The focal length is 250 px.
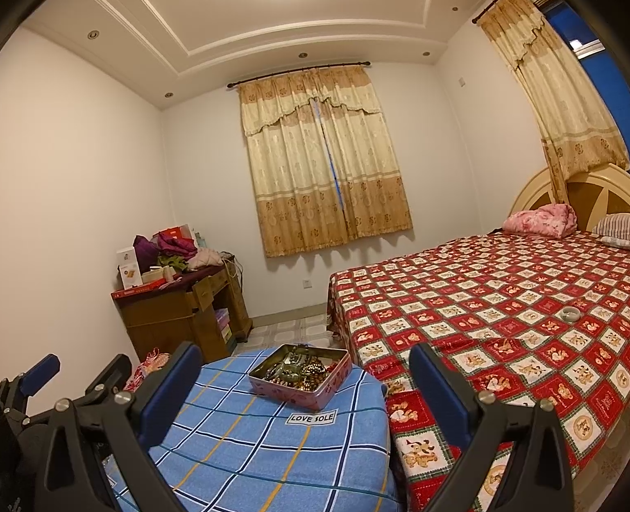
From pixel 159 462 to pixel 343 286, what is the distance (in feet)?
3.67

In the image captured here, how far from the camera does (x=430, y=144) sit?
235.5cm

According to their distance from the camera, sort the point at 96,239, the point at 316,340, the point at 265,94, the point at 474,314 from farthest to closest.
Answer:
1. the point at 265,94
2. the point at 316,340
3. the point at 96,239
4. the point at 474,314

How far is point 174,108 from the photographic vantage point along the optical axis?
221.4cm

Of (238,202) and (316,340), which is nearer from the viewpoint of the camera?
(316,340)

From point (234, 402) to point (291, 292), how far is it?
2053 mm

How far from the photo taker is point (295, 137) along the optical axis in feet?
7.52

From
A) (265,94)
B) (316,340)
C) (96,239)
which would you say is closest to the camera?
(96,239)

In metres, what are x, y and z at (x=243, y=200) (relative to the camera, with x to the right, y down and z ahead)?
(-0.705, -0.554, 2.377)

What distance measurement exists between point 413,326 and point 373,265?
950 mm

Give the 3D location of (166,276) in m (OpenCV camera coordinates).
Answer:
(-0.954, 0.123, 1.418)

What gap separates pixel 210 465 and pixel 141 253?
1.51 m

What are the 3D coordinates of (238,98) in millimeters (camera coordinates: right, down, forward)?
(-797, -1721, 2251)

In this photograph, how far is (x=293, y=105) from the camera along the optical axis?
7.362ft

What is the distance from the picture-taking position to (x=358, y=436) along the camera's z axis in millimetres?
312

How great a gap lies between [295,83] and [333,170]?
1.09m

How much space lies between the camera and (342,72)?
2.22 meters

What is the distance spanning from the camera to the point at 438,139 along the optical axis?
2.35m

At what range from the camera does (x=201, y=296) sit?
54.33 inches

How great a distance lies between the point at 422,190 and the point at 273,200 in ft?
5.07

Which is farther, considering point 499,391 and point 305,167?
point 305,167

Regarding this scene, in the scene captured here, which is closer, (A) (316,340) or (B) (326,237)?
(A) (316,340)

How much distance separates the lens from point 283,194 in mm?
2346
